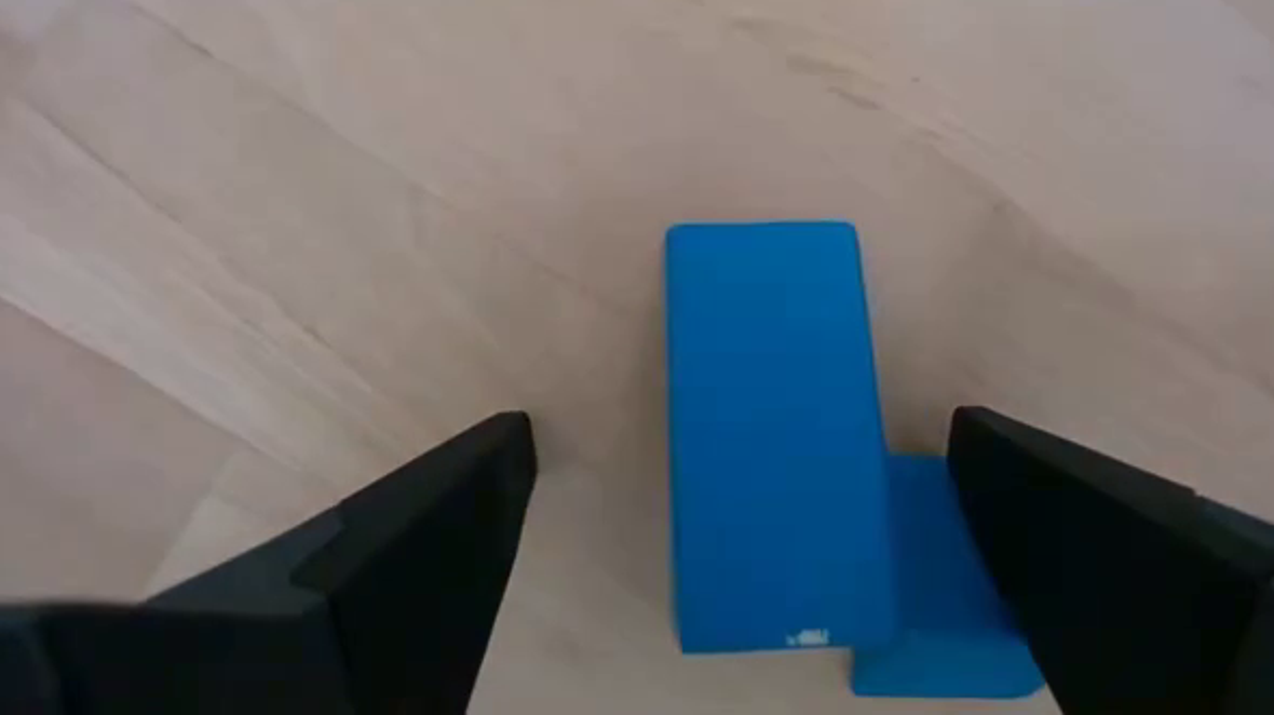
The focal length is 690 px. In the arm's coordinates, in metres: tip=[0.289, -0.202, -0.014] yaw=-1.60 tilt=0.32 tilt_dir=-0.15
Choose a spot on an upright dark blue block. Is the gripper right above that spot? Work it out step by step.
Upright dark blue block: at (767, 433)
Going straight down, the gripper lands at: (746, 438)
Gap right in the picture ≈ 0.000 m
Gap up in the picture ≈ 0.006 m
Picture right, in the arm's axes = (cos(yaw), sin(yaw)) = (cos(-1.60), sin(-1.60)) = (-0.029, -1.000)
Picture up, in the arm's axes = (-sin(yaw), cos(yaw)) = (1.000, -0.029)
Move = gap right · picture right + gap up · picture up = 0.000 · (-0.029, -1.000) + 0.006 · (1.000, -0.029) = (0.006, 0.000) m
Target = tip + move = (0.289, -0.202) + (0.006, 0.000) = (0.295, -0.202) m
Length of the move = √(0.006² + 0.000²) = 0.006 m
Lined up (within 0.02 m)? 0.006 < 0.02, so yes
